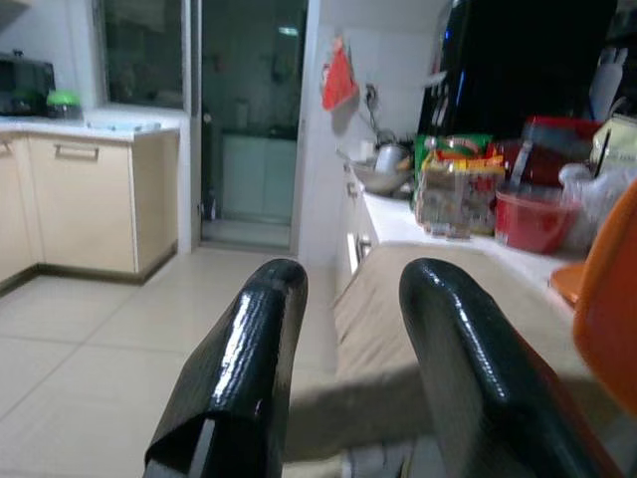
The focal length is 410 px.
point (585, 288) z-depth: 20.8 centimeters.
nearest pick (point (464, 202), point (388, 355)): Point (388, 355).
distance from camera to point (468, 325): 6.9 centimeters.
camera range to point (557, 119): 79.4 centimeters.
